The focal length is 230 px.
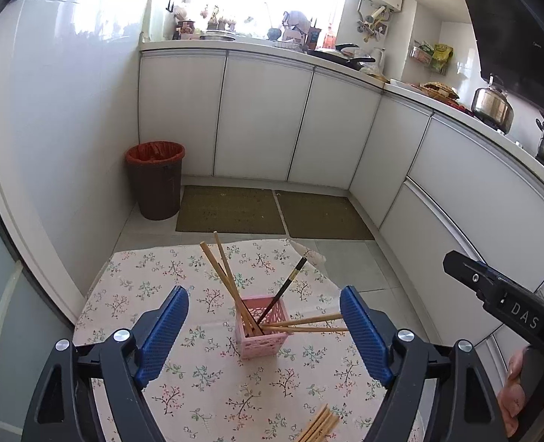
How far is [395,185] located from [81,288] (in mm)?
1306

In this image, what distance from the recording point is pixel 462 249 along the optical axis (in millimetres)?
585

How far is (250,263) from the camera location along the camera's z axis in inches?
20.51

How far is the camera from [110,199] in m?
0.736

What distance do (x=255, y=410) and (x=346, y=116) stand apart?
1.232 m

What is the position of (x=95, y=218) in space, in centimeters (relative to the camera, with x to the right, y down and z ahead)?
(-60.2, -1.4, 61.8)

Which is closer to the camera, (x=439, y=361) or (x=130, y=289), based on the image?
(x=439, y=361)

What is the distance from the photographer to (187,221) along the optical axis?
39.00 inches

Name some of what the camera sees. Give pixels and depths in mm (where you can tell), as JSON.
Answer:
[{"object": "flowered cloth", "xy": [147, 285], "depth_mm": 422}, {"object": "pink basket", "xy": [262, 335]}]

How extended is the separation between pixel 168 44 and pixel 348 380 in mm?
1266

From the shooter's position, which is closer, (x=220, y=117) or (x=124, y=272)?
(x=124, y=272)

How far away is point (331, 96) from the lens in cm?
99.0

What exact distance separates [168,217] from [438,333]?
1254 millimetres

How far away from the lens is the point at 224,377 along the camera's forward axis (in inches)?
12.43

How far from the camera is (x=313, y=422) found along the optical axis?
266 millimetres

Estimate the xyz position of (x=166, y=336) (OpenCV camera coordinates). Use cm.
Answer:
(-4.7, 5.1, 8.5)

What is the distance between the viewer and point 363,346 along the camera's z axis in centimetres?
8.6

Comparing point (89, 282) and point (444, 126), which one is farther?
point (444, 126)
